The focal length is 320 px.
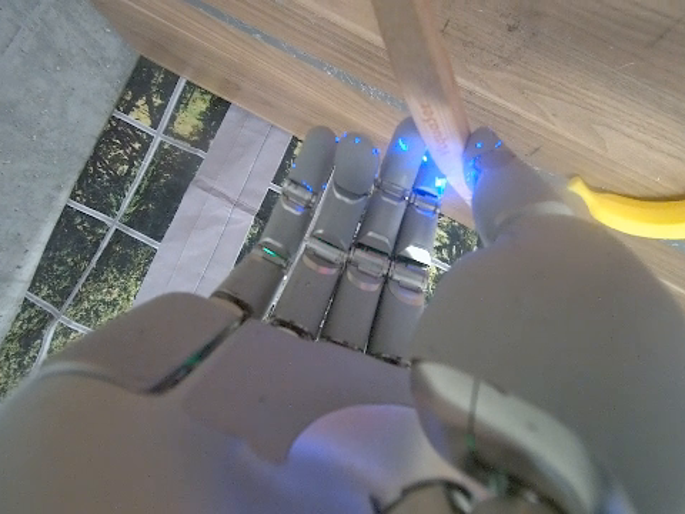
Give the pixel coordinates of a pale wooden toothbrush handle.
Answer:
[421,64]

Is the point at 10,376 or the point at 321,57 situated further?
the point at 10,376

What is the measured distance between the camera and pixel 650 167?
29.0cm

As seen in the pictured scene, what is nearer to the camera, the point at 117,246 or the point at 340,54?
the point at 340,54

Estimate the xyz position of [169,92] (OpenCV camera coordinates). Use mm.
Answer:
(-368, -326, 730)

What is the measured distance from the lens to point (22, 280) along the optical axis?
70.4 centimetres

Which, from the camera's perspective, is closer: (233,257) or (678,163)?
(678,163)

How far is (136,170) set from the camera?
0.719 meters

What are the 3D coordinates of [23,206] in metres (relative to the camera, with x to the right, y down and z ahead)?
(-0.601, -0.087, 0.662)

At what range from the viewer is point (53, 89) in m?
0.627

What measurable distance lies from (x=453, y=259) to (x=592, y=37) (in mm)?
434

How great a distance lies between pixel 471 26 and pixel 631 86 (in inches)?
5.24

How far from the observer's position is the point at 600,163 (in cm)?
31.8

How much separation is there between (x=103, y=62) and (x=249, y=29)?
16.95 inches

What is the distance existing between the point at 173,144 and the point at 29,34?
235 millimetres

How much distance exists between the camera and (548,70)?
0.264m

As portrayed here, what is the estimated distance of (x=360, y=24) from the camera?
1.089ft

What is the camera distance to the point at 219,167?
2.288 ft
